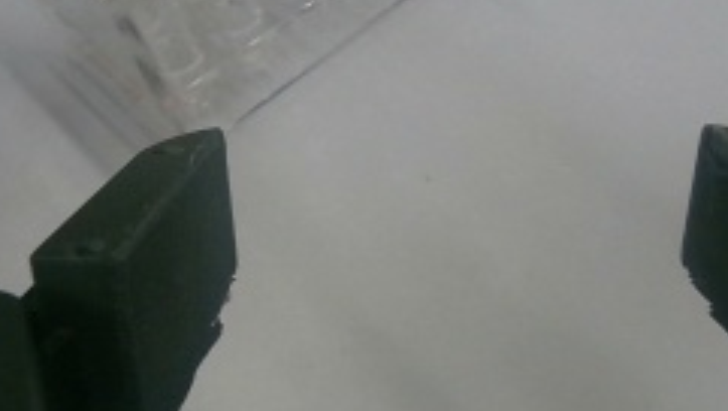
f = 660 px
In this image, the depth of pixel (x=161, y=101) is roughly 199 millimeters.
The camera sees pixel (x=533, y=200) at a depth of 208 millimeters.
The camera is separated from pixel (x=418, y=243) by 203 millimeters.
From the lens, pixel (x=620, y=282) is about 191 millimeters away.
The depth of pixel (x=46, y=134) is 236 millimeters.
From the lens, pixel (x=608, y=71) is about 234 millimeters away.
